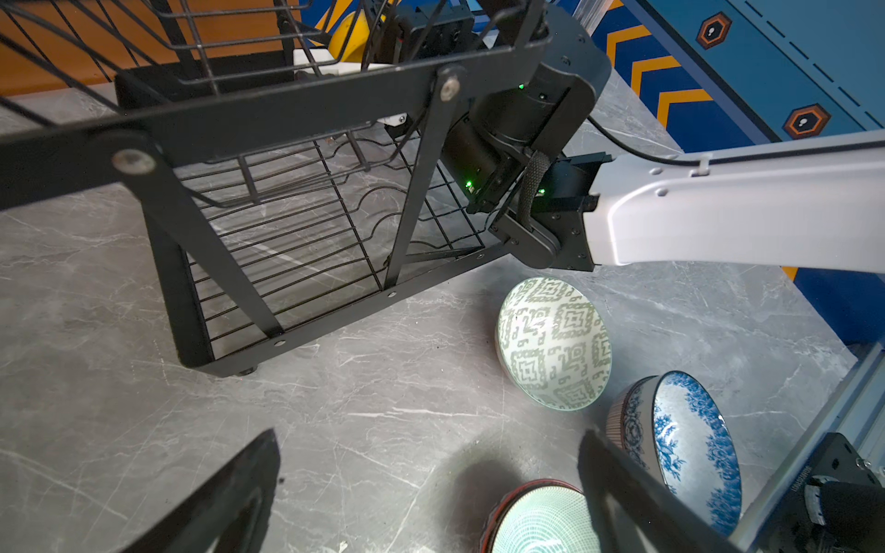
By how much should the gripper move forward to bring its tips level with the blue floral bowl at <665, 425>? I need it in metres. About 0.152 metres along the axis.
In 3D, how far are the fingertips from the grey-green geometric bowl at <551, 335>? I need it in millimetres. Distance is 291 millimetres.
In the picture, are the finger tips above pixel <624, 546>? Yes.
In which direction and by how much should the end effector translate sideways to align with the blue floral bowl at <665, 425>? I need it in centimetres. That's 24.1 centimetres right.
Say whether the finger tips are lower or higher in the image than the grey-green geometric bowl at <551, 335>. In the image, the finger tips appear lower than the grey-green geometric bowl at <551, 335>.
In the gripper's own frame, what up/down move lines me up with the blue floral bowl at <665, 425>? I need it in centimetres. Move the gripper 18.6 centimetres down.
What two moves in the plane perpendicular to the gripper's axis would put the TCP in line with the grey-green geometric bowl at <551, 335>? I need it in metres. Shift 0.139 metres right and 0.131 metres down.
